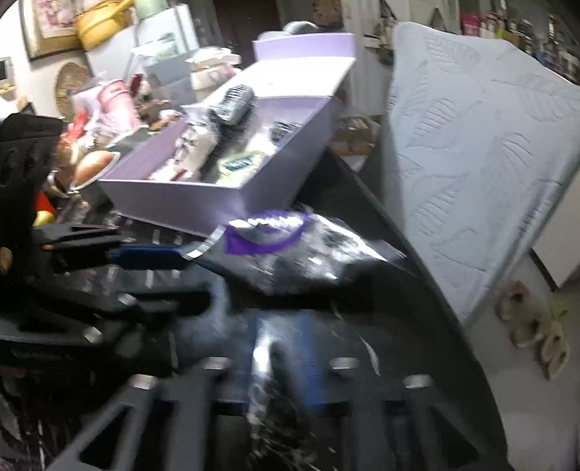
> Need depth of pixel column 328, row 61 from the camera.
0.370 metres.
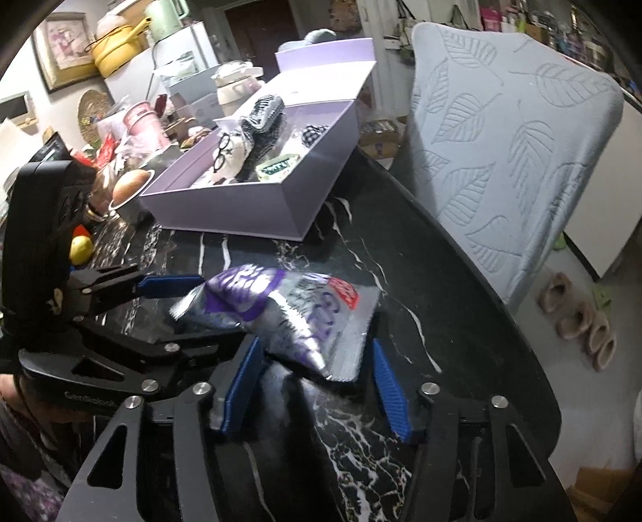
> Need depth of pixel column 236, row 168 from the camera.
0.250 metres.
